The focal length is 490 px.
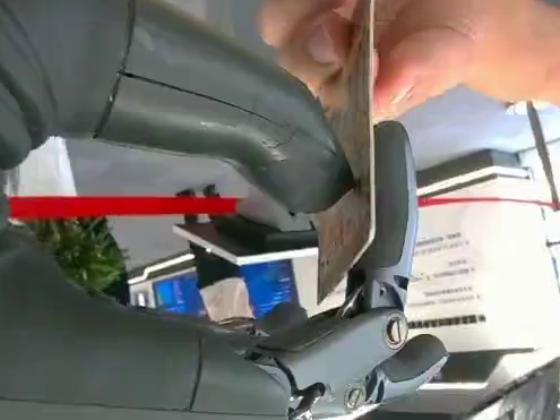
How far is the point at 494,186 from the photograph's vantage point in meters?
4.563

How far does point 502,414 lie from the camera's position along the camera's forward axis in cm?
243.9

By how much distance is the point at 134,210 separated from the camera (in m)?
1.312

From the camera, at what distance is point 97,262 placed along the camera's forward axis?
2479 millimetres

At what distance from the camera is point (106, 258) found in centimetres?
248.7

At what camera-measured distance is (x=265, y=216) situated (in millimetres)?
1229

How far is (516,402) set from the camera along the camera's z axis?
99.65 inches

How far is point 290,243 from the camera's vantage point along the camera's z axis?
116.9 centimetres
